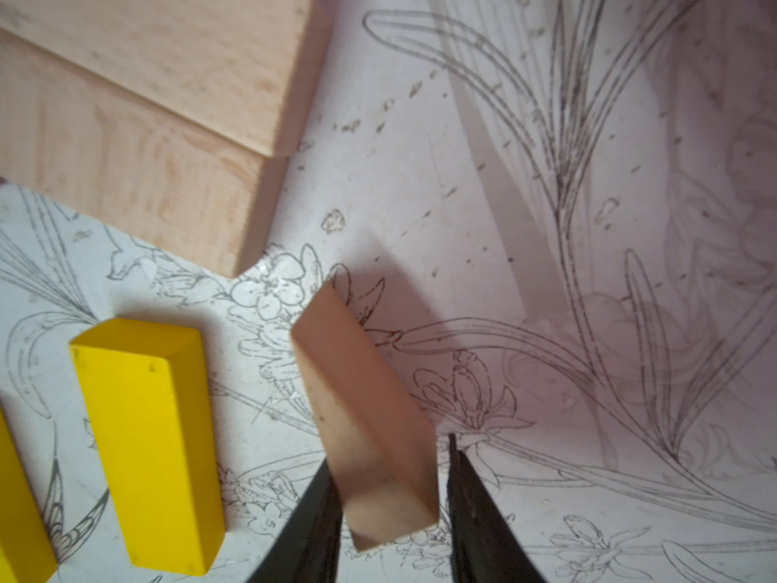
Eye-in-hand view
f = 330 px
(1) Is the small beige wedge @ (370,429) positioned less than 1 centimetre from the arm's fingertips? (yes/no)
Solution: no
